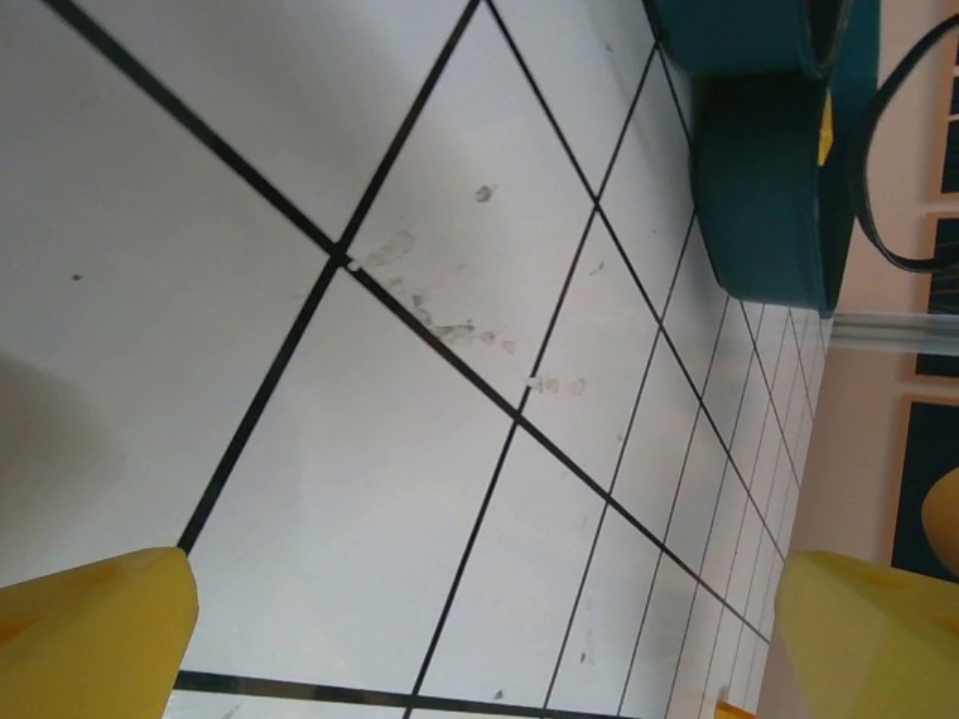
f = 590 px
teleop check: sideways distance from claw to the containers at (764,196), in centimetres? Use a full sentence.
The arm's lateral step to align the jaws with the containers at (764,196) is 14.9 cm right.

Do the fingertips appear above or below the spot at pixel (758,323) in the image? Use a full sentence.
In the image, the fingertips are below the spot at pixel (758,323).

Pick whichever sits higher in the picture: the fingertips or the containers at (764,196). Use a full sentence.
In the picture, the containers at (764,196) appears higher than the fingertips.

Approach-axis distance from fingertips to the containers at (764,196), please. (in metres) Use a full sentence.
Depth-wise, along the approach, the containers at (764,196) lies in front of the fingers by 0.249 m.

